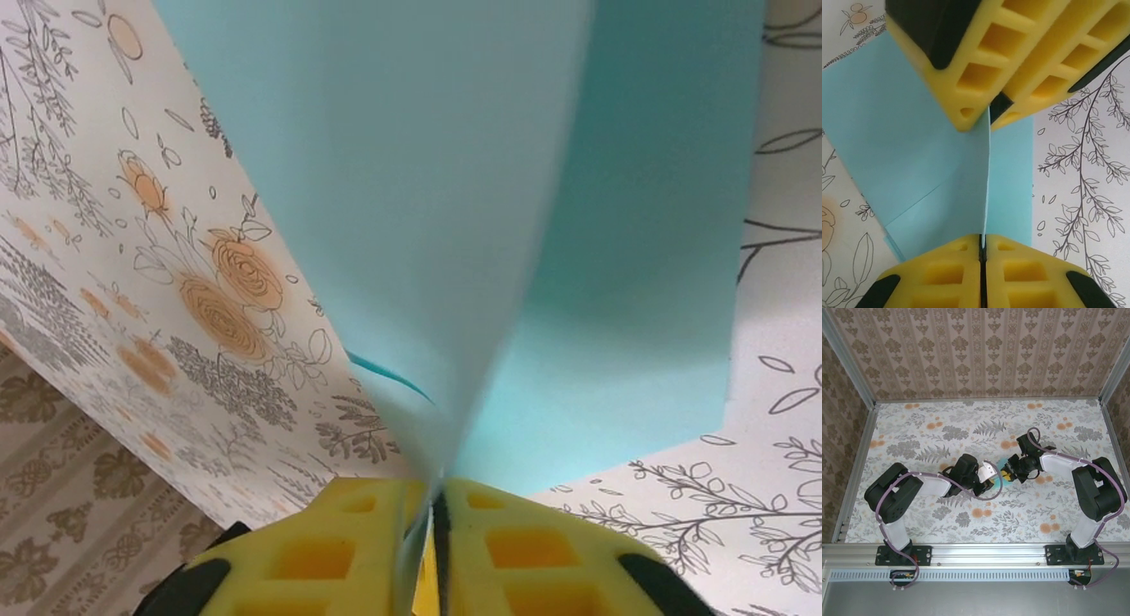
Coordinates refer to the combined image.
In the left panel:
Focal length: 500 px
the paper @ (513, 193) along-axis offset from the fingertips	1.3 centimeters
